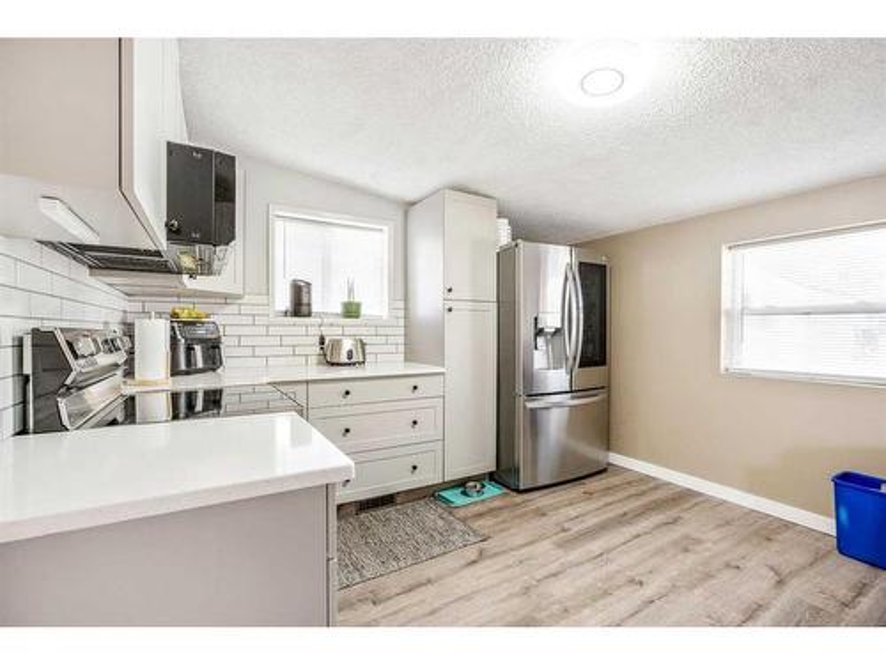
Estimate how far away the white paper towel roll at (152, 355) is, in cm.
169.5
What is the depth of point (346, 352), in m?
2.770
